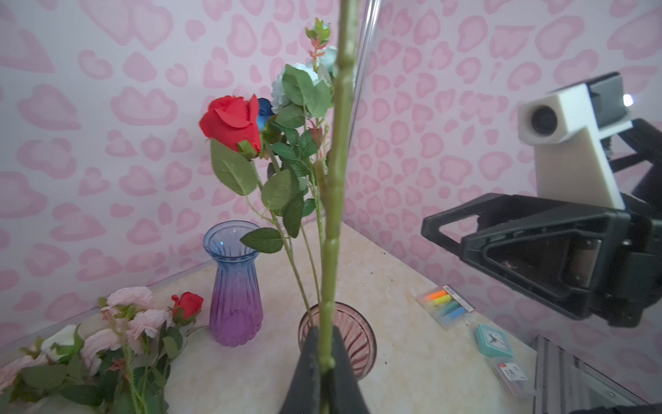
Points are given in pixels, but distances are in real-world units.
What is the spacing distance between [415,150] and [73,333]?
876 millimetres

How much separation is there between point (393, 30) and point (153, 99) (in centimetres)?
65.7

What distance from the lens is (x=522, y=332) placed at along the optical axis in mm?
648

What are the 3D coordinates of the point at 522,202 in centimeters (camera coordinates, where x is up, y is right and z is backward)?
(0.3, 16.3, -18.8)

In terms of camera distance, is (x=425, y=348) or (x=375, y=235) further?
(x=375, y=235)

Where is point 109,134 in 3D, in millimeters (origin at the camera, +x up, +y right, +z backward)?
(119, -375, -408)

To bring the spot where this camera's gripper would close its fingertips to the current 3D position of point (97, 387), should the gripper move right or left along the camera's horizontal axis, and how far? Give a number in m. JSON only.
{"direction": "left", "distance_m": 0.342}

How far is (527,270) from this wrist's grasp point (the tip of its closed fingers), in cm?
16.1

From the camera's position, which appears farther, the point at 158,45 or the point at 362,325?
the point at 158,45

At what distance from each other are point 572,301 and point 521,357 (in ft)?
1.938

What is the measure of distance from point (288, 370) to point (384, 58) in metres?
0.821

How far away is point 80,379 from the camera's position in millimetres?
351

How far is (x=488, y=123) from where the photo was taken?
59.2 cm

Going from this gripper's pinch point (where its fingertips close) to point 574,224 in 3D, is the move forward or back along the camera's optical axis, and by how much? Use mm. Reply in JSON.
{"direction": "forward", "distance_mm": 43}

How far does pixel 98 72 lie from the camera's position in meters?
0.371

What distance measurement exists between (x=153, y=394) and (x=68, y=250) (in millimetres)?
293

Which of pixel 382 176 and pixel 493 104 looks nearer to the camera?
pixel 493 104

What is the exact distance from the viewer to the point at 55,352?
0.374 meters

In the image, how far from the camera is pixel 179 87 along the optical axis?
17.93 inches

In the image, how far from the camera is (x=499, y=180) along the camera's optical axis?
605mm

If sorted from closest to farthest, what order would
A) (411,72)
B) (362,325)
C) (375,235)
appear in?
(362,325), (411,72), (375,235)

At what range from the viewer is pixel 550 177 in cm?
18.2

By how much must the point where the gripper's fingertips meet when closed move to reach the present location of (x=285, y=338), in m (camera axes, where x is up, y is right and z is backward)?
(-0.211, -0.078, -0.398)

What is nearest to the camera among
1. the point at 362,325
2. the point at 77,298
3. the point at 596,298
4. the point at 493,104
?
the point at 596,298

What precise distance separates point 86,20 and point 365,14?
65.7 cm

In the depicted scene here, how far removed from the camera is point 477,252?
5.84 inches

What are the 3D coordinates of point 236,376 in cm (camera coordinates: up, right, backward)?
(-28.7, -15.6, -41.8)
